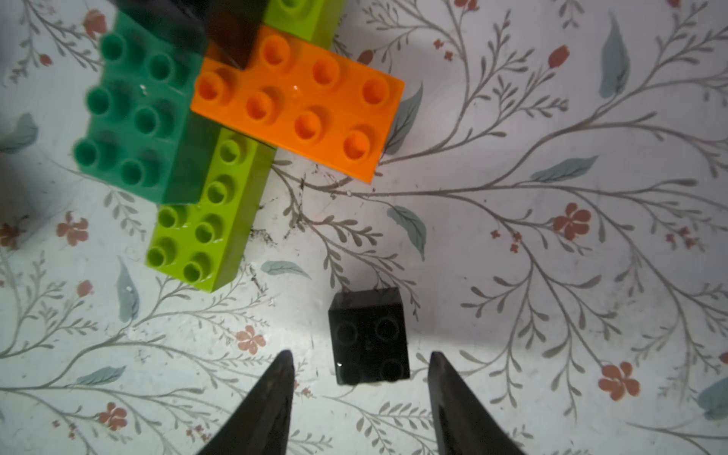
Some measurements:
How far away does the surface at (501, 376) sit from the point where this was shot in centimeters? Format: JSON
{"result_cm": 12.6}
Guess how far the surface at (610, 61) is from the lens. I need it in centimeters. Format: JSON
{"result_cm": 11.2}
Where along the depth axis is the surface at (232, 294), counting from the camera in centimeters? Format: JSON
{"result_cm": 12.9}
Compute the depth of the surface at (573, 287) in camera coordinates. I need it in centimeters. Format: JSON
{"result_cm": 12.0}
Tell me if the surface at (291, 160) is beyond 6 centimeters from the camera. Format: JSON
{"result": true}
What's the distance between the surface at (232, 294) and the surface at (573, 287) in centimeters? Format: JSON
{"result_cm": 16.7}
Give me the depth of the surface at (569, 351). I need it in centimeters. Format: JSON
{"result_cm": 12.3}
